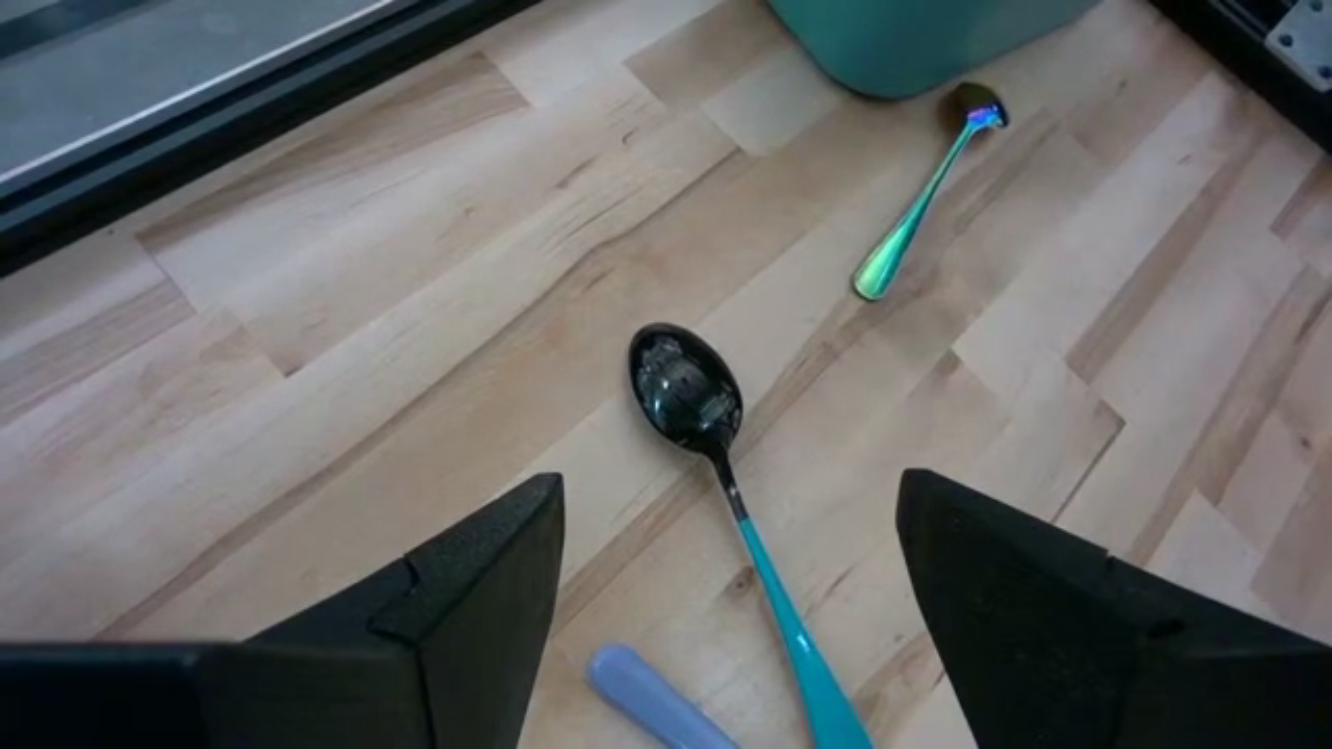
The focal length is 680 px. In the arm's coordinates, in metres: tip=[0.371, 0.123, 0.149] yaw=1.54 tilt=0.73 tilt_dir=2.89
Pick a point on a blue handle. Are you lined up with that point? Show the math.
Blue handle: at (646, 689)
Where the gripper would land if lowered straight down: (618, 578)
Offset right in the picture ≈ 0.010 m
Offset up in the picture ≈ -0.039 m
Picture right, in the arm's axes = (cos(yaw), sin(yaw)) = (cos(1.54), sin(1.54)) = (0.031, 1.000)
Picture up, in the arm's axes = (-sin(yaw), cos(yaw)) = (-1.000, 0.031)
Move = offset right × picture right + offset up × picture up = 0.010 × (0.031, 1.000) + (-0.039) × (-1.000, 0.031) = (0.039, 0.009) m
New position = tip + move = (0.371, 0.123) + (0.039, 0.009) = (0.410, 0.132) m
Length of the move = √(0.039² + 0.009²) = 0.040 m
Lined up (within 0.02 m)? 0.040 ≥ 0.02, so no
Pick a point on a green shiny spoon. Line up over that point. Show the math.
Green shiny spoon: at (916, 209)
Where the gripper would land if lowered straight down: (618, 578)
Offset right in the picture ≈ 0.144 m
Offset up in the picture ≈ 0.181 m
Picture right, in the arm's axes = (cos(yaw), sin(yaw)) = (cos(1.54), sin(1.54)) = (0.031, 1.000)
Picture up, in the arm's axes = (-sin(yaw), cos(yaw)) = (-1.000, 0.031)
Move = offset right × picture right + offset up × picture up = 0.144 × (0.031, 1.000) + 0.181 × (-1.000, 0.031) = (-0.177, 0.150) m
New position = tip + move = (0.371, 0.123) + (-0.177, 0.150) = (0.194, 0.273) m
Length of the move = √((-0.177)² + 0.150²) = 0.232 m
Lined up already (within 0.02 m)? 0.232 ≥ 0.02, so no
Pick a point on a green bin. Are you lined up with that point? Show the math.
Green bin: at (916, 38)
Where the gripper would land if lowered straight down: (618, 578)
Offset right in the picture ≈ 0.138 m
Offset up in the picture ≈ 0.260 m
Picture right, in the arm's axes = (cos(yaw), sin(yaw)) = (cos(1.54), sin(1.54)) = (0.031, 1.000)
Picture up, in the arm's axes = (-sin(yaw), cos(yaw)) = (-1.000, 0.031)
Move = offset right × picture right + offset up × picture up = 0.138 × (0.031, 1.000) + 0.260 × (-1.000, 0.031) = (-0.256, 0.146) m
New position = tip + move = (0.371, 0.123) + (-0.256, 0.146) = (0.115, 0.269) m
Length of the move = √((-0.256)² + 0.146²) = 0.295 m
Lined up (within 0.02 m)? 0.295 ≥ 0.02, so no
